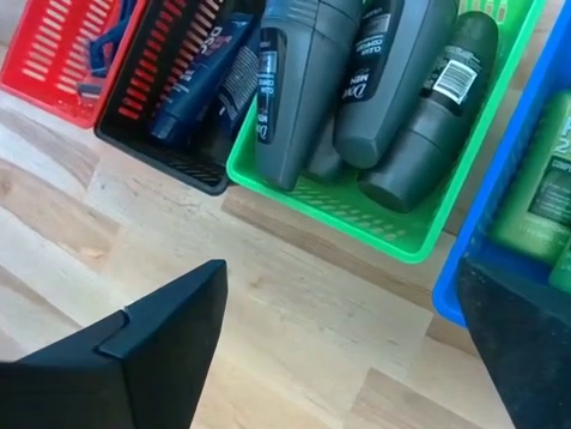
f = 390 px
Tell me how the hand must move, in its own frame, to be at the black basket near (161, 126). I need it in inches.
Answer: left by 4.5 in, up by 0.8 in, forward by 6.7 in
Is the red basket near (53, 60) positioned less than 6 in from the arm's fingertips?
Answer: no
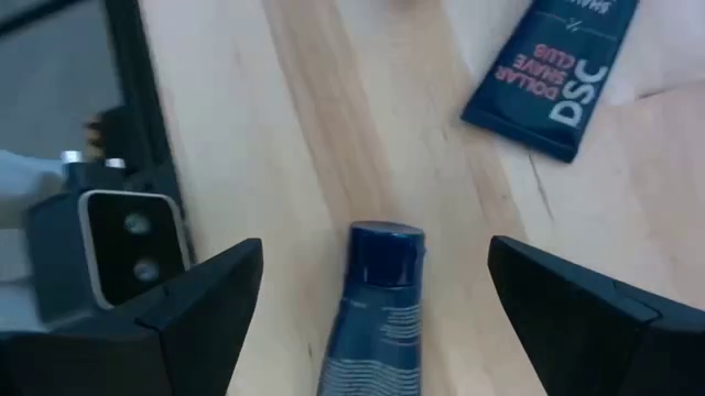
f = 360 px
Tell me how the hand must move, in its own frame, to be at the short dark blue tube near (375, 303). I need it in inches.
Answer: left by 0.1 in, down by 0.8 in, forward by 0.2 in
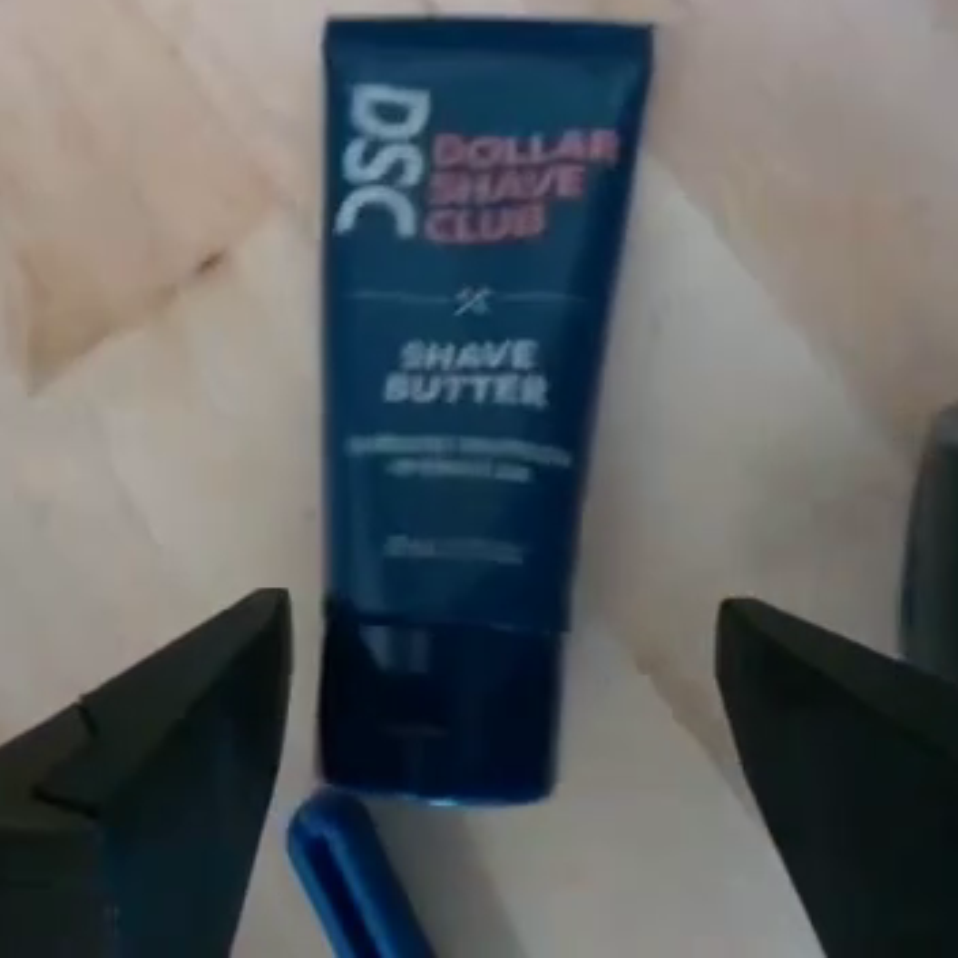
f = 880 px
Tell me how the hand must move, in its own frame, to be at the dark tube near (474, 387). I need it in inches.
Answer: left by 0.2 in, up by 1.1 in, forward by 0.4 in
